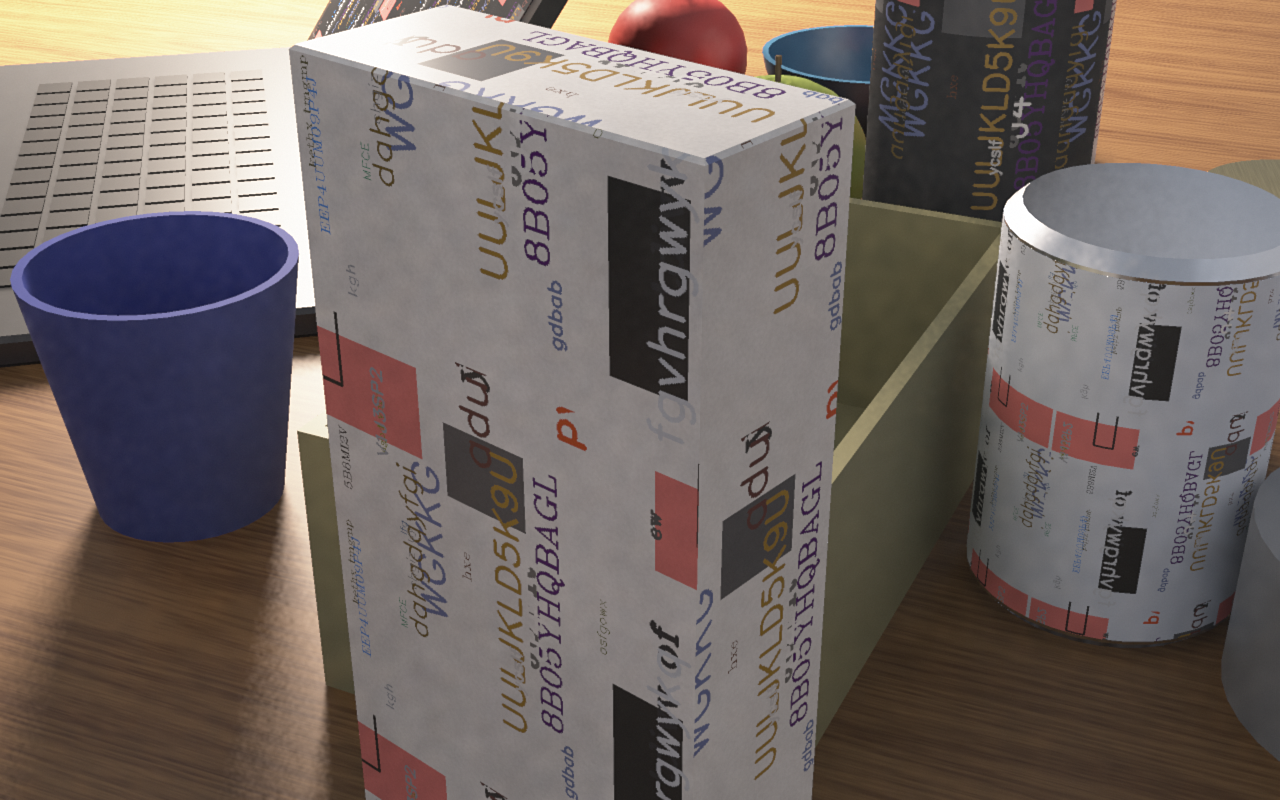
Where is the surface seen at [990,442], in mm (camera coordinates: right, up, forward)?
(92, -11, 426)

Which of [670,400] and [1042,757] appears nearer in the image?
[670,400]

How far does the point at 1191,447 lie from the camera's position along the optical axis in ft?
1.286

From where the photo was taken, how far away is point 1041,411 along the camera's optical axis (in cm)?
40.3

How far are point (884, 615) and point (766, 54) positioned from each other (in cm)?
41.9

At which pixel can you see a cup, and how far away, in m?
(171, 379), 0.437 m

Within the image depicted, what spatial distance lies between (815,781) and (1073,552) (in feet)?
0.301

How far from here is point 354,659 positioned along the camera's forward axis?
344 millimetres

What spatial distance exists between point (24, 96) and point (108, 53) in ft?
0.396

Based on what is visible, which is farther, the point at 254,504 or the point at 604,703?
the point at 254,504

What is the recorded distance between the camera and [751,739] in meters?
0.294

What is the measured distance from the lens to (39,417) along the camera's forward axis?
21.14 inches

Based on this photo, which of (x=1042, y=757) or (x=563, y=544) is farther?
(x=1042, y=757)

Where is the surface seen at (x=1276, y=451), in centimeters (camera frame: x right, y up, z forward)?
(20.3, -1.6, 51.6)

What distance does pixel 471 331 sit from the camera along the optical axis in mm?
278

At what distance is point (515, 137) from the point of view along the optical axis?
0.831ft

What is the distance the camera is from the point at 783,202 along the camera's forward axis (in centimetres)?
24.8

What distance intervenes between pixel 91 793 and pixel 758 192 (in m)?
0.231
